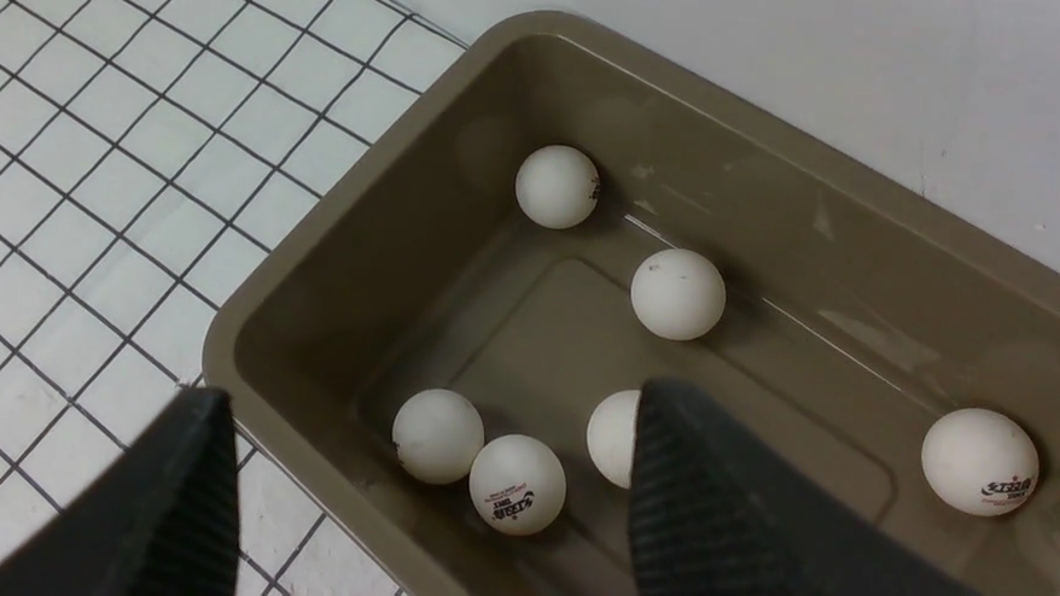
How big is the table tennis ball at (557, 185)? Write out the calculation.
Real size ≈ 4.0 cm
Opposite edges: (557, 145), (557, 228)
Size in pixels = 228 − 145 = 83 px
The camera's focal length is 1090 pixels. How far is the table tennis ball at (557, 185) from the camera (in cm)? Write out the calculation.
Depth = focal length × real size ÷ size in pixels = 1090 × 4.0 ÷ 83 = 52.5 cm
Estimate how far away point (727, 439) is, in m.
0.099
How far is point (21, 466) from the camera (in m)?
0.536
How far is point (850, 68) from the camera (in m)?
0.382
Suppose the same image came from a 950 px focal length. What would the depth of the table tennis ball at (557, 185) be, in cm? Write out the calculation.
Depth = focal length × real size ÷ size in pixels = 950 × 4.0 ÷ 83 = 45.8 cm
